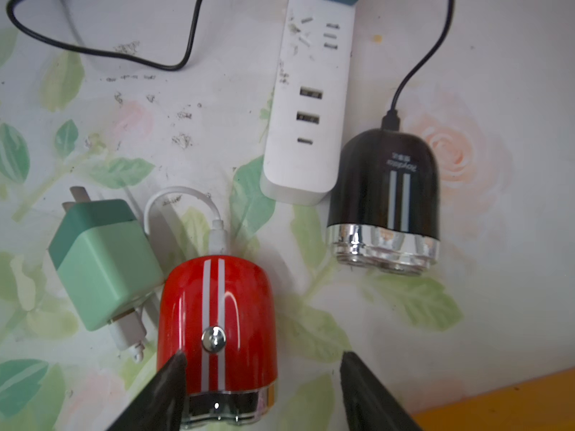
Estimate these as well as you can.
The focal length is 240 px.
Q1. How far is the red shaver seen at (216,306) in front of your fingers, counting only the direction they point? Report lengths in centimeters. Tell me briefly.
A1. About 1.3 centimetres.

Q2. How far is the white power strip seen at (307,117) in front of your fingers, counting only the direction they point? Report lengths in centimeters. Tell me briefly.
A2. About 8.2 centimetres.

Q3. How far is the mint-green USB charger block seen at (100,252) in front of your fingers, counting only the direction they point? Report lengths in centimeters. Tell me briefly.
A3. About 2.5 centimetres.

Q4. How far do you have to raise or lower the gripper, in its own frame, to point straight at the white power strip seen at (307,117)? Report lengths in centimeters. Tell me briefly.
A4. The white power strip seen at (307,117) is 7.8 centimetres up.

Q5. Is the mint-green USB charger block seen at (100,252) on the gripper's right or left side? Tell me briefly.
A5. Left.

Q6. Are you pointing at the red shaver seen at (216,306) closely enough that the miss is under 4.5 centimetres? True or false?
A6. true

